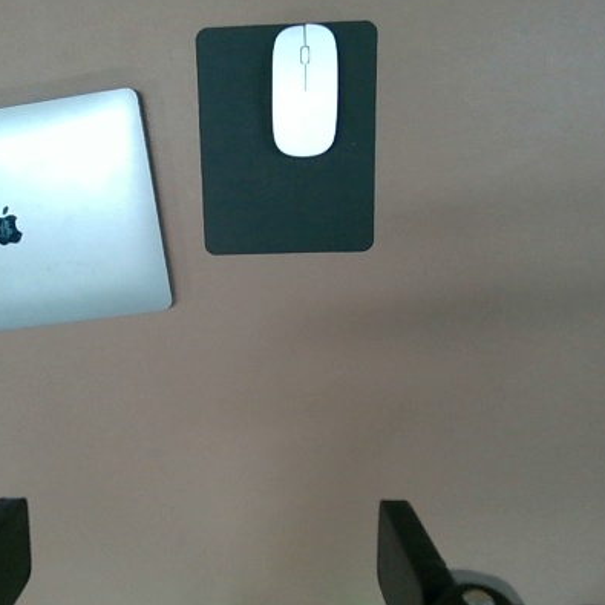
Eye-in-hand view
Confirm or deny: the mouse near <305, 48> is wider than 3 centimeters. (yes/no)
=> Yes
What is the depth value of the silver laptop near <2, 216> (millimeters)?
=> Somewhere near 581 millimeters.
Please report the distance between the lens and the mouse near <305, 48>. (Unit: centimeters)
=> It's about 52.1 centimeters away.
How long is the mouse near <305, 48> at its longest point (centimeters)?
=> 11.3 centimeters.
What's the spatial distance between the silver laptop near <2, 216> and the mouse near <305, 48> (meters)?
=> My estimate is 0.328 meters.
